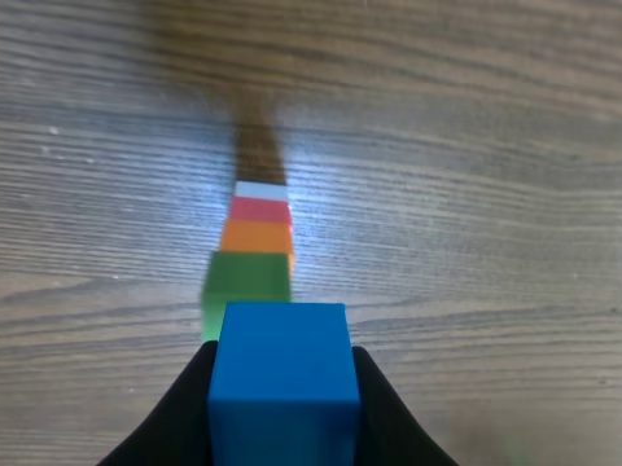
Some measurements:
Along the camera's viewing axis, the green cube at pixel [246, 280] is 128mm out.
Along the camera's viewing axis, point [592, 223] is 242mm out.
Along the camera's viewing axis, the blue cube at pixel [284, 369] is 75mm out.
